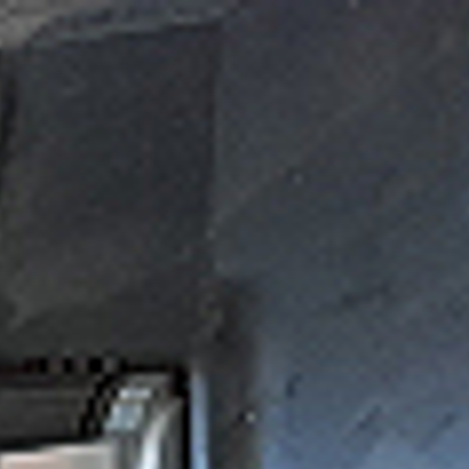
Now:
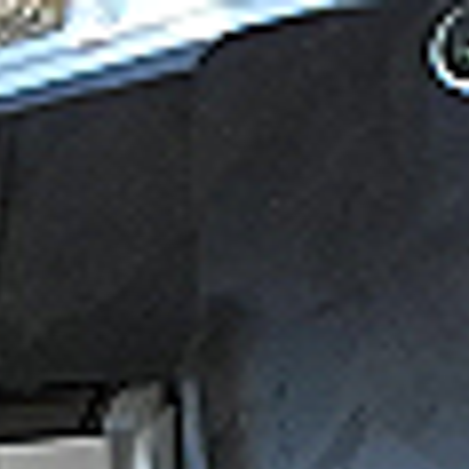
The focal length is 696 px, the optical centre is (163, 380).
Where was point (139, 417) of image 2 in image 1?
[145, 412]
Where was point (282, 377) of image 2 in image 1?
[295, 372]
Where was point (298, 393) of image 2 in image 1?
[311, 390]
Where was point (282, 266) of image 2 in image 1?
[304, 252]
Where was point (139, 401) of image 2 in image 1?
[146, 393]
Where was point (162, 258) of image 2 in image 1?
[173, 228]
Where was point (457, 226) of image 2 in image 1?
out of view
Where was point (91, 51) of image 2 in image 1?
out of view
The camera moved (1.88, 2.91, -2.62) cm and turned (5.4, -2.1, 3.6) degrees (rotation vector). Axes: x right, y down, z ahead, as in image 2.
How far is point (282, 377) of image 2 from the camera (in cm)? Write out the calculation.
In image 1: (295, 372)
Lens distortion: small
Without the rotation = (295, 372) rotated by (-5.4, 2.1, -3.6) degrees = (323, 429)
Parallax in y = 429 - 377 = 52 px
Pixels from centre = 429 - 380 = 49 px
Depth = (focal length · move down - pixels from centre · move ahead) / parallax = (696 · 2.91 - 49 · (-2.62)) / 52 = (2025.36 - (-128.38)) / 52 = 2153.74 / 52 = 41.4 cm
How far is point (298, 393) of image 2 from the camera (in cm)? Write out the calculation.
In image 1: (311, 390)
Lens distortion: small
Without the rotation = (311, 390) rotated by (-5.4, 2.1, -3.6) degrees = (341, 446)
Parallax in y = 446 - 393 = 53 px
Pixels from centre = 446 - 380 = 66 px
Depth = (focal length · move down - pixels from centre · move ahead) / parallax = (696 · 2.91 - 66 · (-2.62)) / 53 = (2025.36 - (-172.92)) / 53 = 2198.28 / 53 = 41.5 cm
